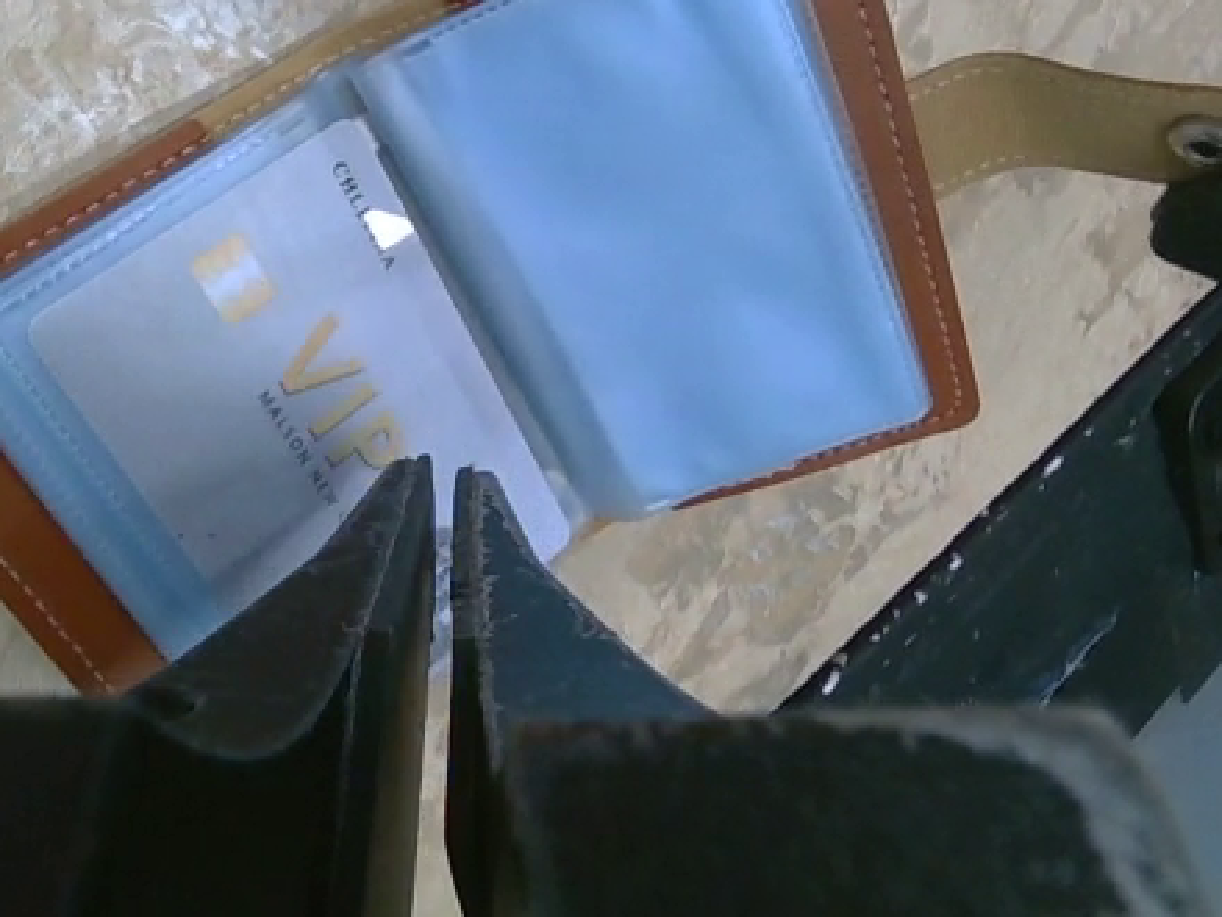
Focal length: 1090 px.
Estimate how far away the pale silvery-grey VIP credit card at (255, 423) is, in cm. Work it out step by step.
Actual size: about 6.3 cm
Edges: (63, 521), (459, 320)
Size in pixels = sqrt((459 - 63)^2 + (521 - 320)^2) = 444 px
Depth = focal length * actual size / size in pixels = 1090 * 6.3 / 444 = 15.5 cm
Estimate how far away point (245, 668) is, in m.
0.080
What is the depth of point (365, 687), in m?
0.077
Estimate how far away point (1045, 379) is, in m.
0.282
